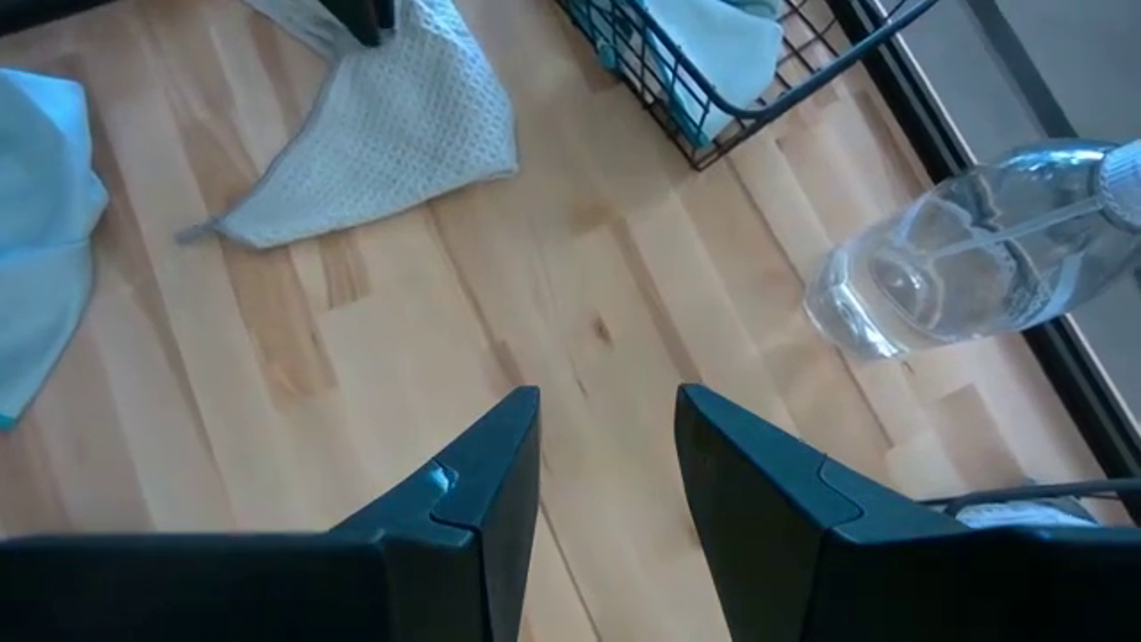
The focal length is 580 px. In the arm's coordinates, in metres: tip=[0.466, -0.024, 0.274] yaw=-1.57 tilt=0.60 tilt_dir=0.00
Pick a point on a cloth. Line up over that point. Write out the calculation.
Cloth: pixel (54, 195)
Spot straight below the gripper: (588, 449)
Offset right in the picture: about -0.346 m
Offset up in the picture: about 0.158 m
Picture right, in the arm's axes = (cos(yaw), sin(yaw)) = (cos(-1.57), sin(-1.57)) = (0.001, -1.000)
Picture up, in the arm's axes = (-sin(yaw), cos(yaw)) = (1.000, 0.001)
Move = offset right * picture right + offset up * picture up = -0.346 * (0.001, -1.000) + 0.158 * (1.000, 0.001) = (0.158, 0.346) m
Target = tip + move = (0.466, -0.024) + (0.158, 0.346) = (0.624, 0.322) m
Distance to move = sqrt(0.158^2 + 0.346^2) = 0.380 m
Lined up before moving (within 0.02 m)? 0.380 >= 0.02, so no
